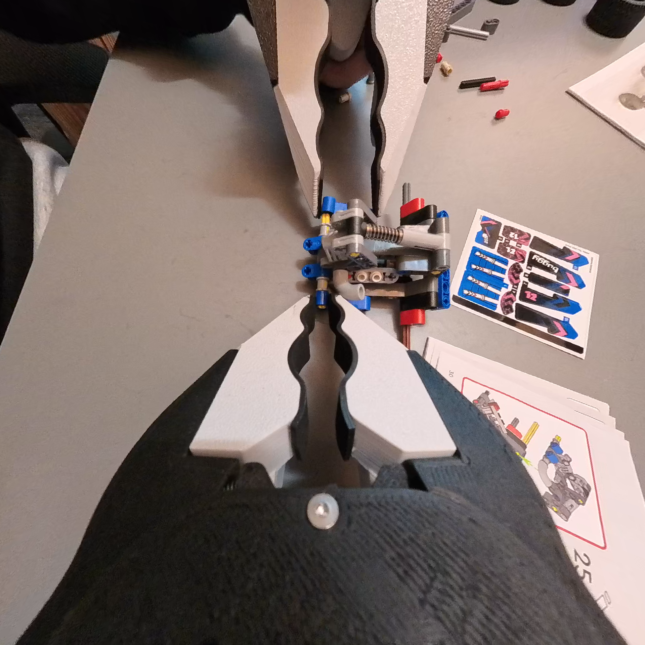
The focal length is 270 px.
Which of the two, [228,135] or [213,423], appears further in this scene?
[228,135]

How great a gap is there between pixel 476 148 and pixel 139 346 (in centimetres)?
27.3

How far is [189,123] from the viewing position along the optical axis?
20.5cm

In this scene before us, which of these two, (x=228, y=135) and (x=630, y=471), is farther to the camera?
(x=228, y=135)

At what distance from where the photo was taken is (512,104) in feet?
0.74

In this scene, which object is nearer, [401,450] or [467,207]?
[401,450]

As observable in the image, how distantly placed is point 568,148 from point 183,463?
32.0 cm

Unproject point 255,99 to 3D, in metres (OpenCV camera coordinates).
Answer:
(-0.053, -0.179, 0.217)

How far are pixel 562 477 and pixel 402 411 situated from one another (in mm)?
115

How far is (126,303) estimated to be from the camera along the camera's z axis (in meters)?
0.16

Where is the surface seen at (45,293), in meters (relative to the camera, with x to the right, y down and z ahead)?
(-0.162, -0.017, 0.159)

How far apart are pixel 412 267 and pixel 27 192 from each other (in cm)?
32.6

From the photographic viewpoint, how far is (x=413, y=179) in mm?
198

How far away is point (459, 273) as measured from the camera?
0.17 m

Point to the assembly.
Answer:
(377,258)

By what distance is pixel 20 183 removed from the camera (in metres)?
0.23

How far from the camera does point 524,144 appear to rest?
213 millimetres

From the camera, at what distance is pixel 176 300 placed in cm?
16.1
